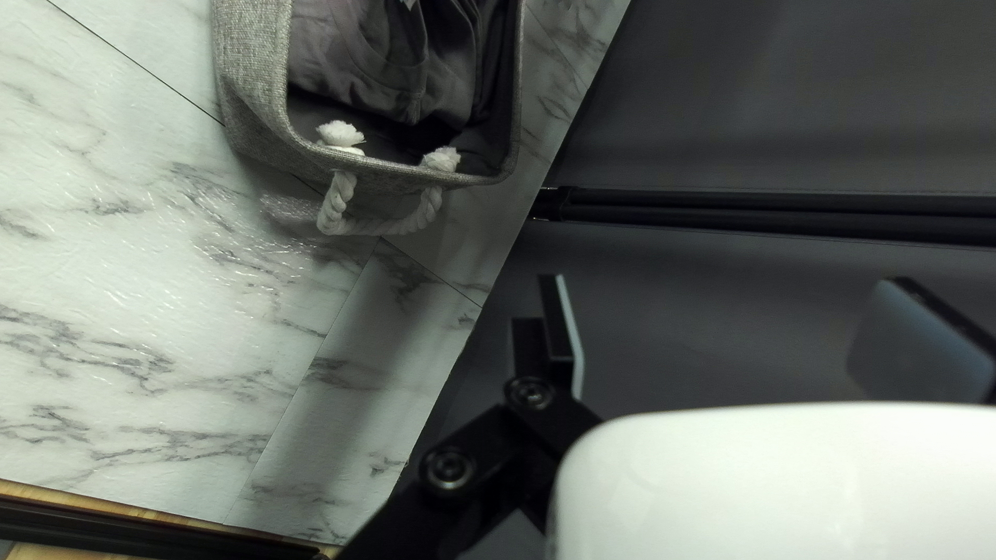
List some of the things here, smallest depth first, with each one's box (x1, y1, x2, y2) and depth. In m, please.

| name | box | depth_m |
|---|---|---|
| gray fabric basket | [212, 0, 524, 194] | 0.333 |
| black metal pole | [530, 187, 996, 246] | 0.388 |
| dark cloth | [288, 0, 505, 130] | 0.451 |

